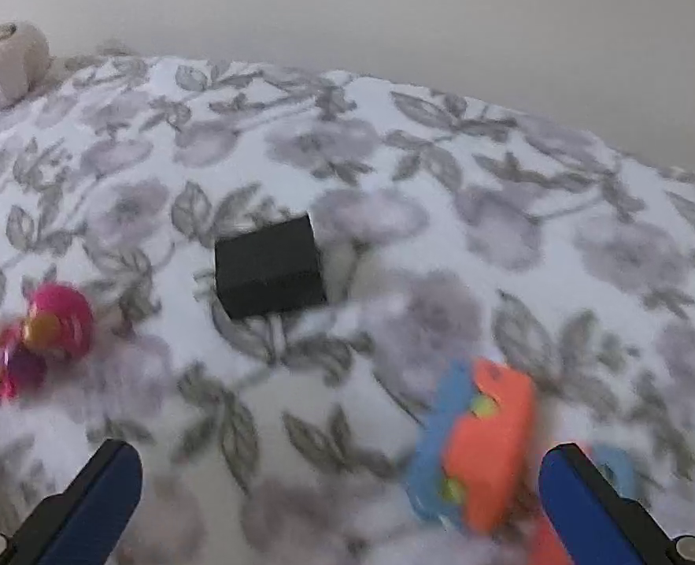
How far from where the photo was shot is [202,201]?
29.8cm

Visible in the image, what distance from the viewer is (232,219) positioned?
285mm

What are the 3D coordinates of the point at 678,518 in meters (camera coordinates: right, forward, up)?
(0.145, 0.156, -0.100)

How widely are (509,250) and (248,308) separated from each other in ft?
0.47

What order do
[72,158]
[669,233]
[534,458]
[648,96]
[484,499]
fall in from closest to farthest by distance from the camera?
1. [484,499]
2. [534,458]
3. [669,233]
4. [648,96]
5. [72,158]

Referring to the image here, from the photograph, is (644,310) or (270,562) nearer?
(270,562)

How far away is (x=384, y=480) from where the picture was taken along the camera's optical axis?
19.1 centimetres

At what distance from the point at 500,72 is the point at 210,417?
0.31 metres

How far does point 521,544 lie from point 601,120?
30.0cm

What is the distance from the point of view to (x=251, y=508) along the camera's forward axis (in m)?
0.19

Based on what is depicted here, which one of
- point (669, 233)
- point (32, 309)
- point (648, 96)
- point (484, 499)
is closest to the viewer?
point (484, 499)

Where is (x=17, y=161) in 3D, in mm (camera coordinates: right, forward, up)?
(-301, 360, 115)

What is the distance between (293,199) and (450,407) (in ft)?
0.53

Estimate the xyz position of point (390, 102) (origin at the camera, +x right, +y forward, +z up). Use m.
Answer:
(0.032, 0.345, 0.135)

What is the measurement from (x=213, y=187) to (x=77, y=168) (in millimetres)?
136

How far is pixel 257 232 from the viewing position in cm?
24.2

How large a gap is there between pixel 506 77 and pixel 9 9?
68.5cm

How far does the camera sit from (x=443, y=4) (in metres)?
0.32

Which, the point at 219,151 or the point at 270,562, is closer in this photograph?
the point at 270,562

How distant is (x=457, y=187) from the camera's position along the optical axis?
0.945ft

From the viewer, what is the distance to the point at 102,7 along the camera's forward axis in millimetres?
451

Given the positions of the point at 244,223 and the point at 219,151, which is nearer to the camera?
the point at 244,223

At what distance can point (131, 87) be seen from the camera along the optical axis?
0.41 meters
